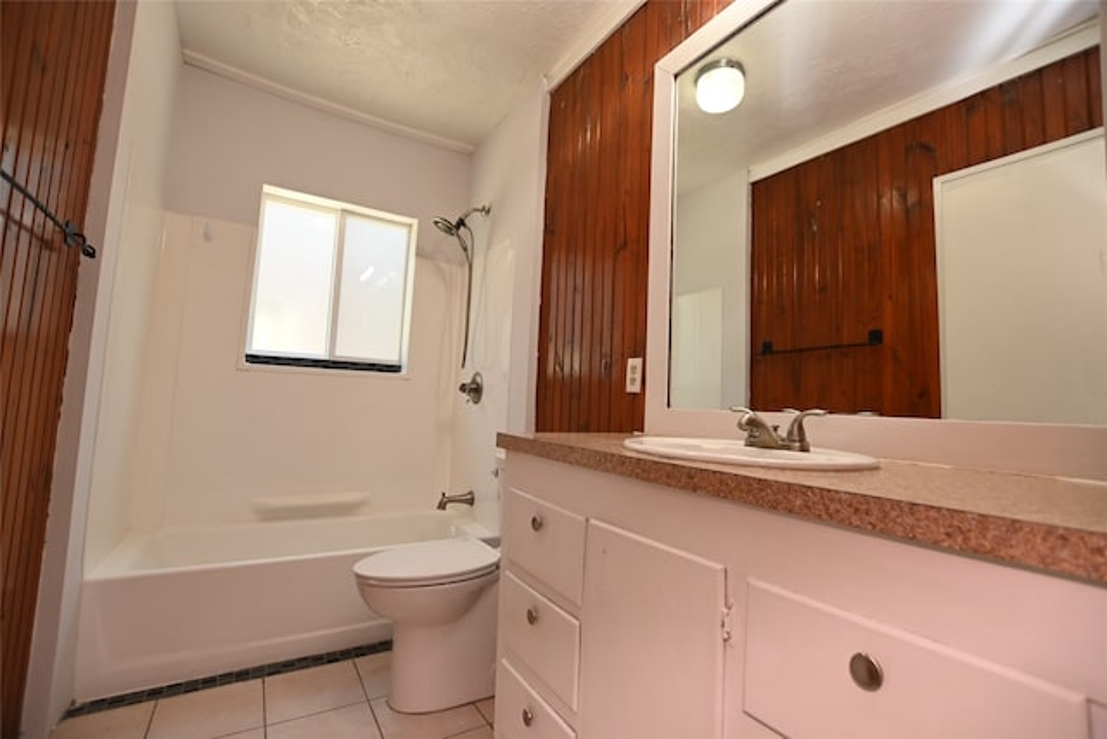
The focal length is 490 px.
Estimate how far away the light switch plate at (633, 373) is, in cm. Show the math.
Opposite edges: (634, 357), (633, 393)
True size ≈ 12.5 cm
Apparent size = √((634 - 633)² + (393 - 357)²) = 36 px
Distance = focal length · true size / apparent size = 490 · 12.5 / 36 = 170.1 cm
